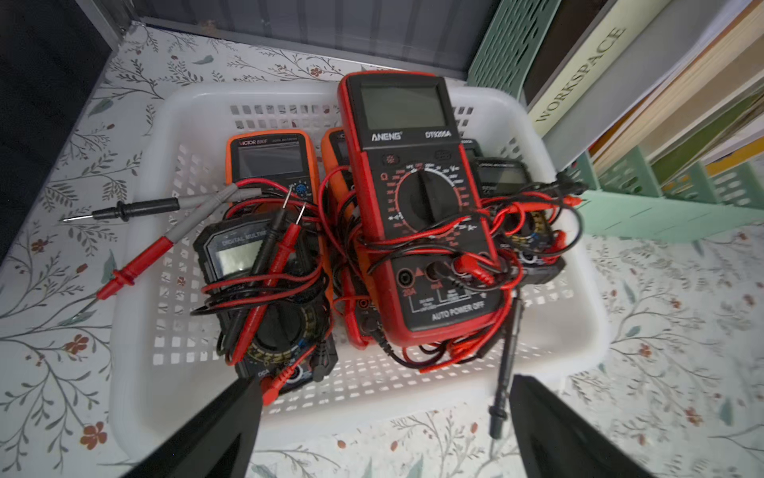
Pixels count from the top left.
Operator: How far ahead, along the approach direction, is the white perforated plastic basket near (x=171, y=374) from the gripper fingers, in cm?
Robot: 5.9
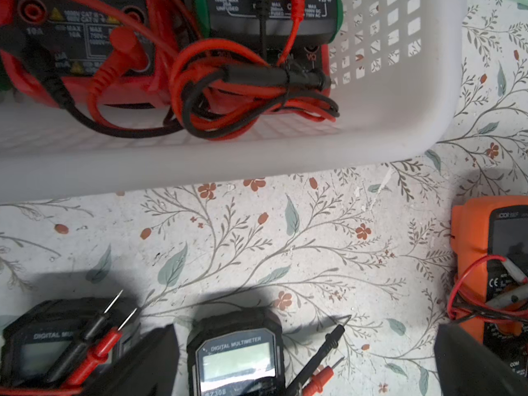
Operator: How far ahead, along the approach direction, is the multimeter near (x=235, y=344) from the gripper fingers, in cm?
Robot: 5.9
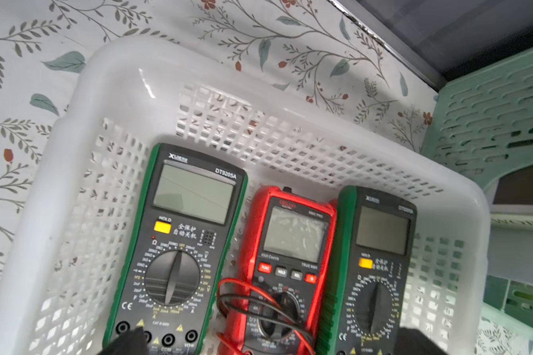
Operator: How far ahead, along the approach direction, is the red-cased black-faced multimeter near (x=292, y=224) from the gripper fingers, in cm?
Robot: 14.1
